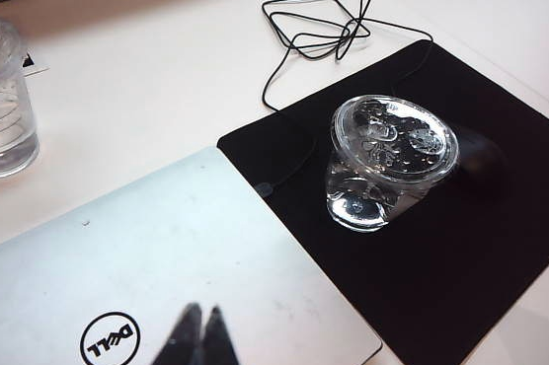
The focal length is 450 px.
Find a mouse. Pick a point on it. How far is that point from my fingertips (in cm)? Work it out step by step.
Where the fingertips would meet: pixel (204, 322), depth ≈ 9.5 cm
Mouse: pixel (482, 167), depth ≈ 44.8 cm
Ahead = object depth − fingertip depth = 44.8 − 9.5 = 35.3 cm
Right of the fingertips ≈ 24.2 cm
Down from the fingertips ≈ -1.4 cm
Distance = √(ahead² + right² + down²) = √(35.3² + 24.2² + (-1.4)²) = 42.8 cm
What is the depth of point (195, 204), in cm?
39.6
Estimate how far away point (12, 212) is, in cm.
39.5
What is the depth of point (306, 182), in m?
0.44
